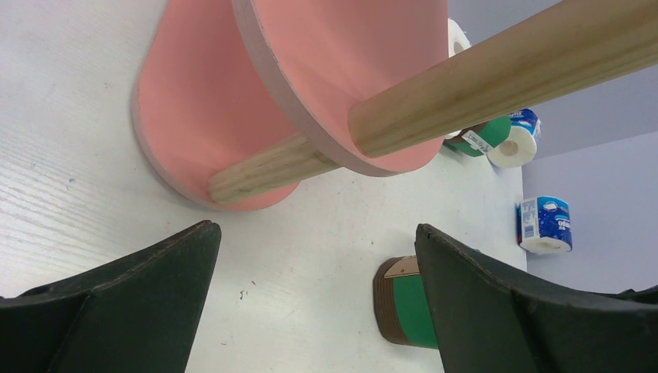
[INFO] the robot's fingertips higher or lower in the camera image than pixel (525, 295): Higher
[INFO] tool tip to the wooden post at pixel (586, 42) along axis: 18 mm
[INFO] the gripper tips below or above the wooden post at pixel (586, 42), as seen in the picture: Below
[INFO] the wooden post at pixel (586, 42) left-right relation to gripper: Right
